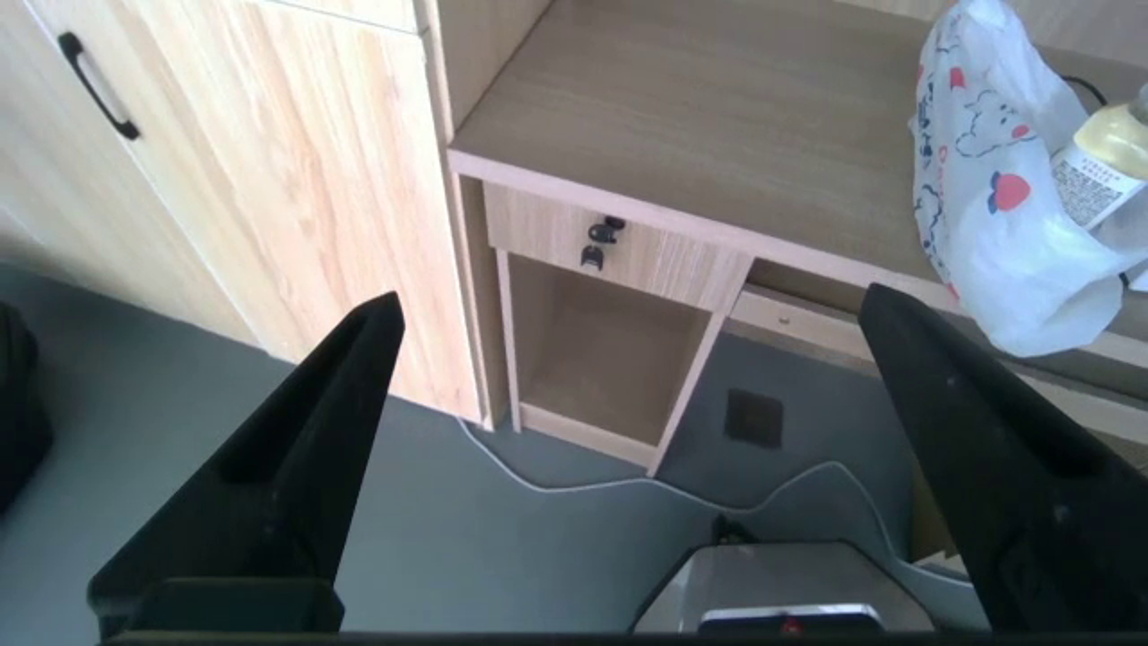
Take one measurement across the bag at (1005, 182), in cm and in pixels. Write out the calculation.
Physical size ≈ 30.0 cm
Endpoints: (919, 66), (1109, 322)
Size in the image = sqrt((1109 - 919)^2 + (322 - 66)^2) = 319 px
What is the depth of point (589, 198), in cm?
57.7
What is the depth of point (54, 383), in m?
1.376
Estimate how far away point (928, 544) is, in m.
1.074
